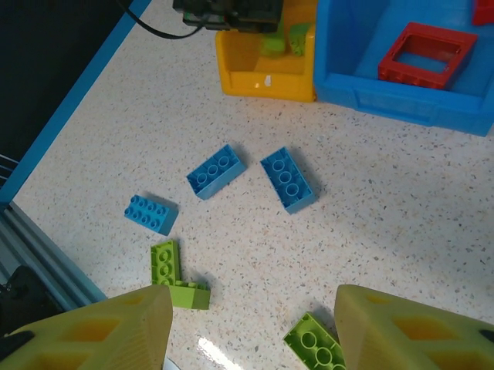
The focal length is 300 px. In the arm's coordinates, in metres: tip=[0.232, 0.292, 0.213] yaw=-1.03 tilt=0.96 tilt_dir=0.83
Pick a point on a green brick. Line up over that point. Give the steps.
Green brick: pixel (314, 346)
Spot straight below the gripper: (340, 318)
Gap right in the picture ≈ -0.020 m
Gap up in the picture ≈ -0.022 m
Picture right, in the arm's axes = (cos(yaw), sin(yaw)) = (cos(-1.03), sin(-1.03)) = (0.515, -0.857)
Picture up, in the arm's axes = (-sin(yaw), cos(yaw)) = (0.857, 0.515)
Move = gap right * picture right + gap up * picture up = -0.020 * (0.515, -0.857) + (-0.022) * (0.857, 0.515) = (-0.029, 0.006) m
New position = tip + move = (0.232, 0.292) + (-0.029, 0.006) = (0.203, 0.298) m
Length of the move = sqrt((-0.029)^2 + 0.006^2) = 0.030 m
Already lined up (within 0.02 m)? 0.030 >= 0.02, so no
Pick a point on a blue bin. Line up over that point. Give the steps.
Blue bin: pixel (357, 31)
Spot straight below the gripper: (340, 318)
Gap right in the picture ≈ 0.060 m
Gap up in the picture ≈ 0.271 m
Picture right, in the arm's axes = (cos(yaw), sin(yaw)) = (cos(-1.03), sin(-1.03)) = (0.515, -0.857)
Picture up, in the arm's axes = (-sin(yaw), cos(yaw)) = (0.857, 0.515)
Move = gap right * picture right + gap up * picture up = 0.060 * (0.515, -0.857) + 0.271 * (0.857, 0.515) = (0.263, 0.088) m
New position = tip + move = (0.232, 0.292) + (0.263, 0.088) = (0.495, 0.380) m
Length of the move = sqrt(0.263^2 + 0.088^2) = 0.277 m
Already lined up (within 0.02 m)? 0.277 >= 0.02, so no
